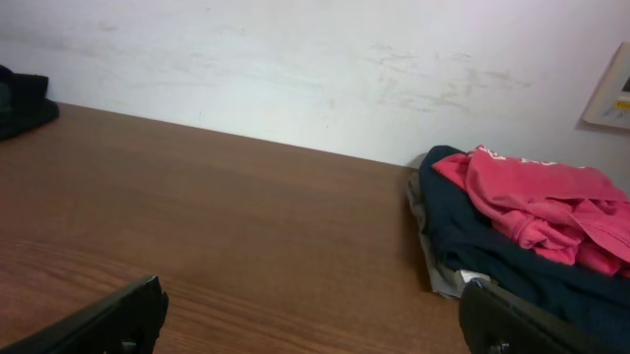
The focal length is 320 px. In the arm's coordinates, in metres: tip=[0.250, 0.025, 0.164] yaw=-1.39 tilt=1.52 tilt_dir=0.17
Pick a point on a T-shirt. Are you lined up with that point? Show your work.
T-shirt: pixel (541, 201)
Where the gripper would land if lowered vertically: below the image
Gap right in the image: about 0.261 m
Gap up in the image: about 0.229 m
Image right, in the arm's axes = (cos(yaw), sin(yaw)) = (cos(-1.39), sin(-1.39)) = (0.180, -0.984)
Image up, in the arm's axes = (-sin(yaw), cos(yaw)) = (0.984, 0.180)
Move = gap right * image right + gap up * image up = 0.261 * (0.180, -0.984) + 0.229 * (0.984, 0.180) = (0.272, -0.216) m
Target = tip + move = (0.250, 0.025) + (0.272, -0.216) = (0.522, -0.191) m
Distance to move = sqrt(0.272^2 + (-0.216)^2) = 0.347 m
Lined up (within 0.02 m)? 0.347 >= 0.02, so no
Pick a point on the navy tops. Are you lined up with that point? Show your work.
Navy tops: pixel (472, 236)
Where the gripper would land if lowered vertically: below the image
Gap right in the image: about 0.175 m
Gap up in the image: about 0.191 m
Image right, in the arm's axes = (cos(yaw), sin(yaw)) = (cos(-1.39), sin(-1.39)) = (0.180, -0.984)
Image up, in the arm's axes = (-sin(yaw), cos(yaw)) = (0.984, 0.180)
Move = gap right * image right + gap up * image up = 0.175 * (0.180, -0.984) + 0.191 * (0.984, 0.180) = (0.219, -0.138) m
Target = tip + move = (0.250, 0.025) + (0.219, -0.138) = (0.469, -0.113) m
Distance to move = sqrt(0.219^2 + (-0.138)^2) = 0.259 m
Lined up (within 0.02 m)? 0.259 >= 0.02, so no
